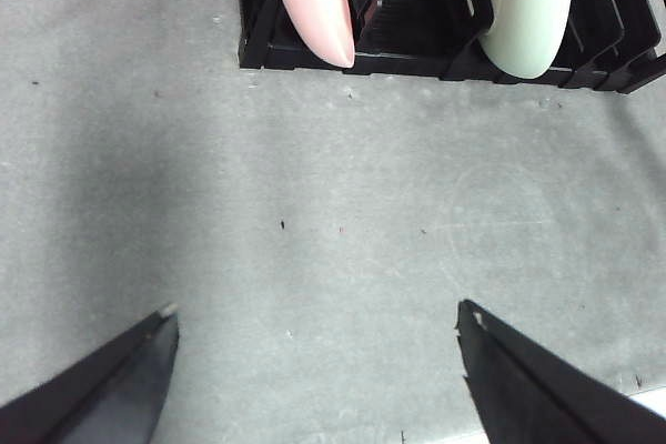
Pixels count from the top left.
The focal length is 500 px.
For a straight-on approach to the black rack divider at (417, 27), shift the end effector 8.1 cm to the right and 5.6 cm up.
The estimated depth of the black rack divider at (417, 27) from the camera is 42.2 cm.
